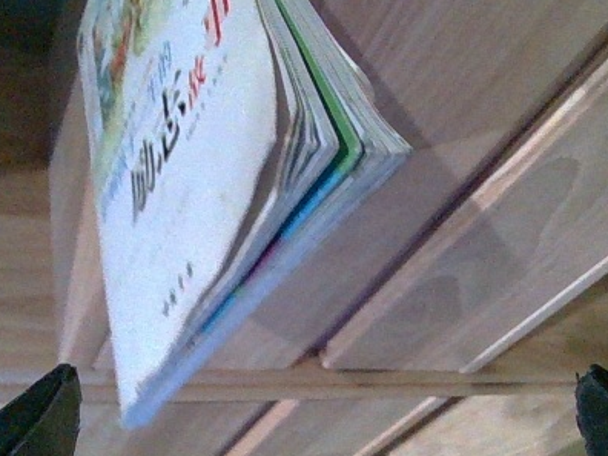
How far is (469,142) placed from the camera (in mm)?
281

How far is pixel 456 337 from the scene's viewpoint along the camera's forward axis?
17.58 inches

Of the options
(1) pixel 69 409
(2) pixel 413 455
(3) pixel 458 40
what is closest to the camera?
(1) pixel 69 409

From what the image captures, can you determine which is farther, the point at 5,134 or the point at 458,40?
the point at 5,134

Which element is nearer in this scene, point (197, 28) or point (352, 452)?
point (197, 28)

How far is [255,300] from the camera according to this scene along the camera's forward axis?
0.16 m

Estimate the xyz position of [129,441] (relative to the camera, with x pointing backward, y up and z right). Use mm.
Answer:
(-425, -153, -125)

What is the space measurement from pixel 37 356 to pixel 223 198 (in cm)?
23.9

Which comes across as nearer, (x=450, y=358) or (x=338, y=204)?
(x=338, y=204)

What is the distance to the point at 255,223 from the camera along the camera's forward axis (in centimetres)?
13.5

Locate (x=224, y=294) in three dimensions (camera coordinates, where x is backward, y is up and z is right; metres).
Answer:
(-0.152, -0.017, -0.020)

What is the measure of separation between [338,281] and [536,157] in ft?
0.40

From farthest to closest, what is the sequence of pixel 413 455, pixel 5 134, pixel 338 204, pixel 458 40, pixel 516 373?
1. pixel 413 455
2. pixel 516 373
3. pixel 5 134
4. pixel 458 40
5. pixel 338 204

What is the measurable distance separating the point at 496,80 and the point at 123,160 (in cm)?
15.2

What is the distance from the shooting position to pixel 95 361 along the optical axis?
335 millimetres

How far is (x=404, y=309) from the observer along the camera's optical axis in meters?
0.39

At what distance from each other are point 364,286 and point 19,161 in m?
0.26

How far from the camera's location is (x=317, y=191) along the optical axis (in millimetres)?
129

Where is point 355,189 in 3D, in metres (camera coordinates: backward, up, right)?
(-0.131, 0.008, 0.011)

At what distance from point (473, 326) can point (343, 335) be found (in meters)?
0.10

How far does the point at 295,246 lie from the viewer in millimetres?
141

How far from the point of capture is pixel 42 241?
38.8cm

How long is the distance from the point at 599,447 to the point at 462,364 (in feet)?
1.36
